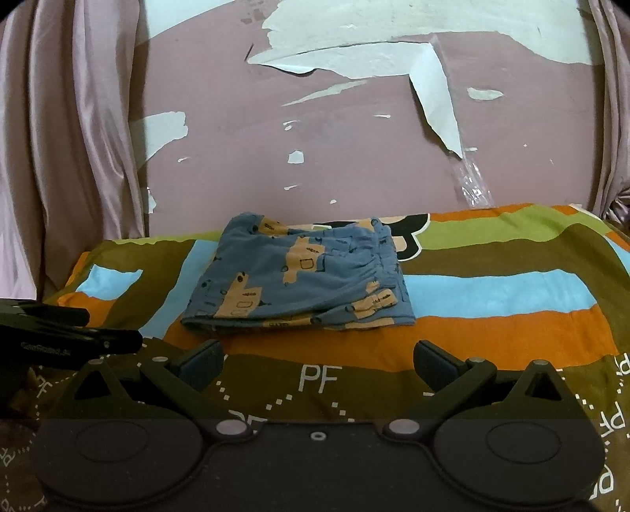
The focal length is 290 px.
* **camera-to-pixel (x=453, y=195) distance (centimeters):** 46.6
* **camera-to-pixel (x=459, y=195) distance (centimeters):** 45.9
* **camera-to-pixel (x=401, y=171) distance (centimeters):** 46.4
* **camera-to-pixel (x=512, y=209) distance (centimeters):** 40.0
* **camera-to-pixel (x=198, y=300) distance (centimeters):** 29.4
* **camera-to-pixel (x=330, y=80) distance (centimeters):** 40.4
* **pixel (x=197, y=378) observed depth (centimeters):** 10.4
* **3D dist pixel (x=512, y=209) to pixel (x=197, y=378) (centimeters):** 48.7
